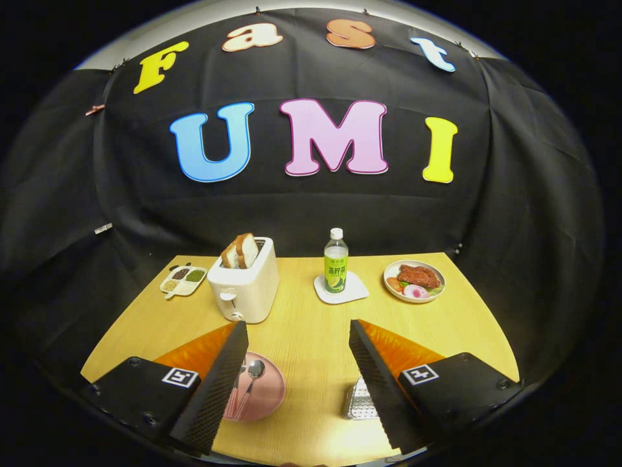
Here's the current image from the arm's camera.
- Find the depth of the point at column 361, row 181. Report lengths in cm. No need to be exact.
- 67 centimetres
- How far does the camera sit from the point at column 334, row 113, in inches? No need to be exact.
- 22 inches
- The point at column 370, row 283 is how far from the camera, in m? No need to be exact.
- 0.60 metres
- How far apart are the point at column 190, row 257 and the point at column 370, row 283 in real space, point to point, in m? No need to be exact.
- 0.75 metres
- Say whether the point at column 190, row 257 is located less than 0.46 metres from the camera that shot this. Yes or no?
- no
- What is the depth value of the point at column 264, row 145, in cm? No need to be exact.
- 61 centimetres
